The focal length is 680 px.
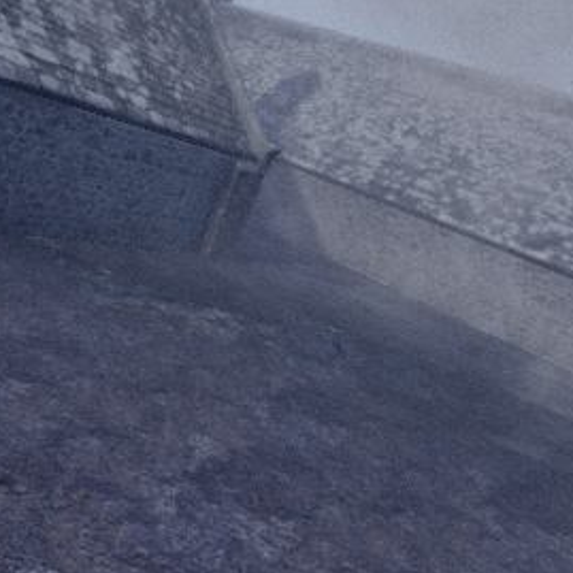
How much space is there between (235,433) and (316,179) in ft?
67.4

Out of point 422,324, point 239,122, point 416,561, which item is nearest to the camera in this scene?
point 416,561

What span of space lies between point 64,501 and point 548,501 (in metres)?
7.71

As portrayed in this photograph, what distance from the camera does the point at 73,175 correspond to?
46.2 feet

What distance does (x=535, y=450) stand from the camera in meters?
12.9

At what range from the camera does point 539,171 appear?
26928 mm

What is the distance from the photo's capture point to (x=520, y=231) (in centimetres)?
2466

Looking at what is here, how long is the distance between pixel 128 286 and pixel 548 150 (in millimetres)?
20282

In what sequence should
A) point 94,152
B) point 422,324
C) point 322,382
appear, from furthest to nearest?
point 422,324
point 94,152
point 322,382

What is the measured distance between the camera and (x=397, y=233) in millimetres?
26271

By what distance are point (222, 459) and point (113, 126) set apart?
30.1ft

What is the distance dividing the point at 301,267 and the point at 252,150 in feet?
17.6

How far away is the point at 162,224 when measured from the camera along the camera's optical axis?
1704 cm

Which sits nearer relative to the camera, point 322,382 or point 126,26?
point 322,382

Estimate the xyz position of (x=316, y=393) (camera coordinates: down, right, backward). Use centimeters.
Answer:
(178, 44, -1116)

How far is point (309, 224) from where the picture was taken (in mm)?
28069

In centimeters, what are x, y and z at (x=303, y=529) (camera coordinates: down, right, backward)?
(251, 15, -684)

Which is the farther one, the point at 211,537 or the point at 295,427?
the point at 295,427

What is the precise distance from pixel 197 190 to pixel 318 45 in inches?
767

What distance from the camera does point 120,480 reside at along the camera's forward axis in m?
6.34

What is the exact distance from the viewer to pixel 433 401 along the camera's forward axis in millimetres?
13387

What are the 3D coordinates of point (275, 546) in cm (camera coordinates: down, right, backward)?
(250, -12, -633)

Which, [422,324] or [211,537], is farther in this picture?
[422,324]
